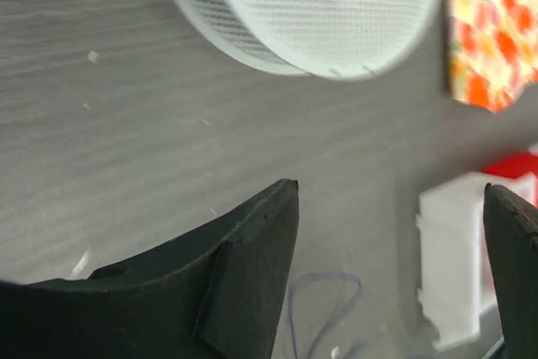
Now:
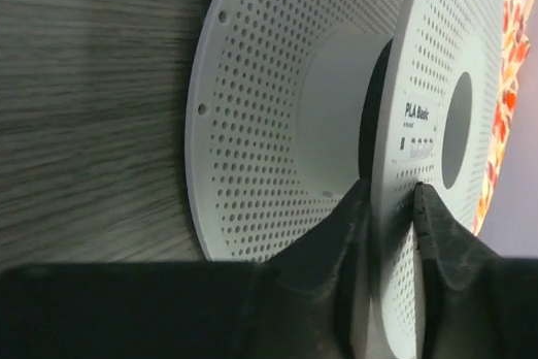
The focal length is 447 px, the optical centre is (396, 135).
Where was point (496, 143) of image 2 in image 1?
out of view
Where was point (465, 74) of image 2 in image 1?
out of view
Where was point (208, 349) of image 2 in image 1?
on the gripper
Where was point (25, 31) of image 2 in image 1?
out of view
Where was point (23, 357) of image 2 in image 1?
on the gripper
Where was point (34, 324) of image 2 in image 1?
on the gripper
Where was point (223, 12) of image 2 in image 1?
out of view
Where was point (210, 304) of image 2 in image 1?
on the gripper
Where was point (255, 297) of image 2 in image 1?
on the gripper
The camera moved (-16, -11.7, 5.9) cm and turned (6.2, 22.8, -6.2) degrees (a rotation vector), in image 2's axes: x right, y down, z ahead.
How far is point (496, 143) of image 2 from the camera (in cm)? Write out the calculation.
Match in image 1: out of view, so can't triangulate
Estimated depth ≈ 58.0 cm
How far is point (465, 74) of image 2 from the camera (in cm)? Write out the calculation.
Match in image 1: out of view, so can't triangulate
Estimated depth ≈ 19.3 cm
